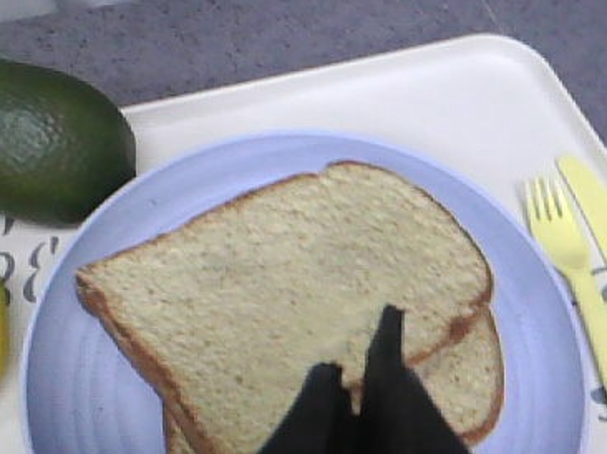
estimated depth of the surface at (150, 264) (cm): 31.5
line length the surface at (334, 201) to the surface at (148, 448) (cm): 12.2
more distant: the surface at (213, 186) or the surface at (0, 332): surface at (213, 186)
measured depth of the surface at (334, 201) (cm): 33.7
